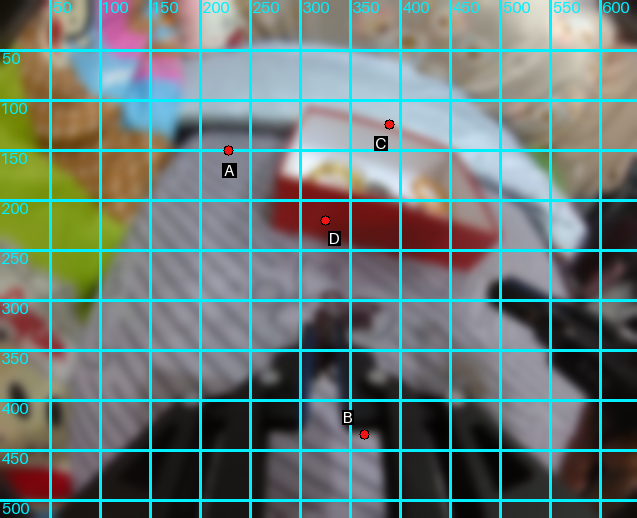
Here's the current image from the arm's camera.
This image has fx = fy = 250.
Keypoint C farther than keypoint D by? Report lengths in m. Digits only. 0.170
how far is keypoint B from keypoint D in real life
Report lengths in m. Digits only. 0.179
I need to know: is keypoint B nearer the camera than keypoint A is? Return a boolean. True
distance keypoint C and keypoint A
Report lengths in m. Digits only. 0.277
